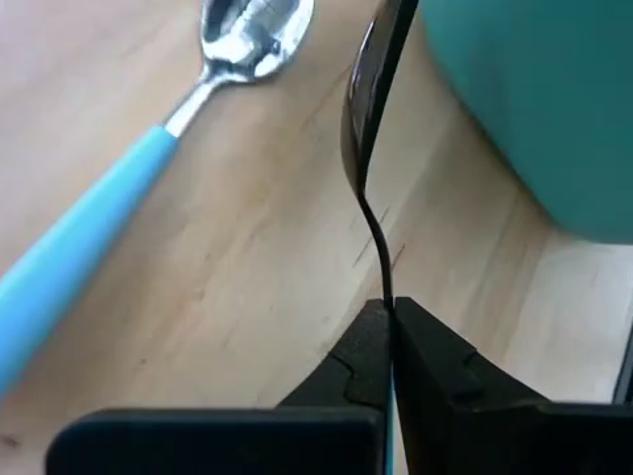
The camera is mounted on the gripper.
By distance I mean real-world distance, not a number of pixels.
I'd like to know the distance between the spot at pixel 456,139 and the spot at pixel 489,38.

roughly 42 millimeters

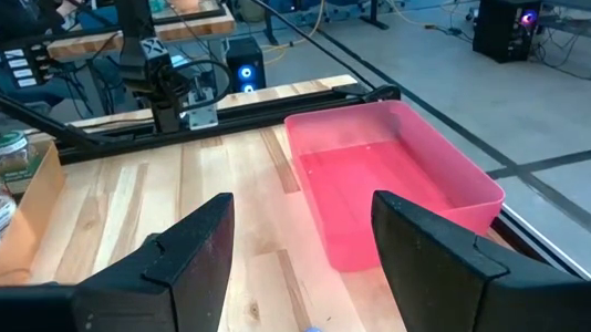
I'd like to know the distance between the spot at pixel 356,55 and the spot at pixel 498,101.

roughly 1350 millimeters

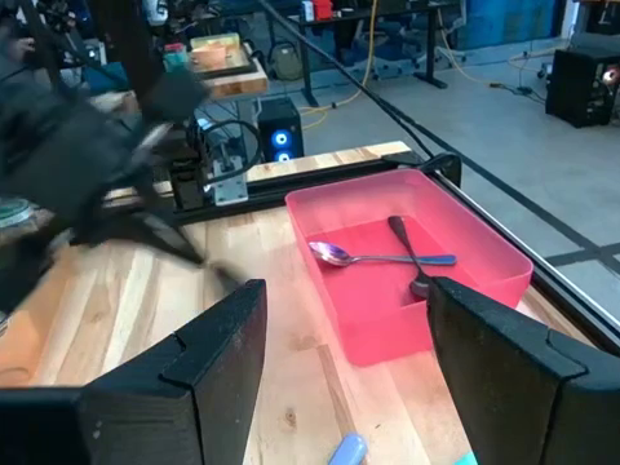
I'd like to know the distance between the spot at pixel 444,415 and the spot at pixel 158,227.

roughly 263 millimeters

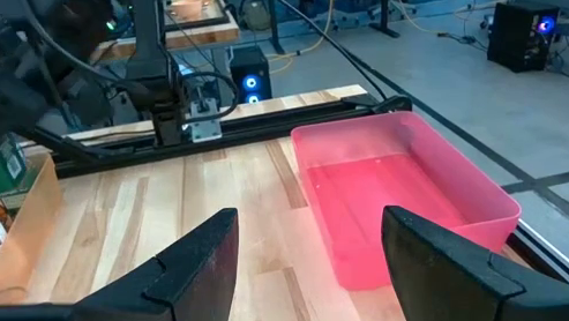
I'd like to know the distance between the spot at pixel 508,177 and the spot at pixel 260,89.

roughly 1488 millimeters

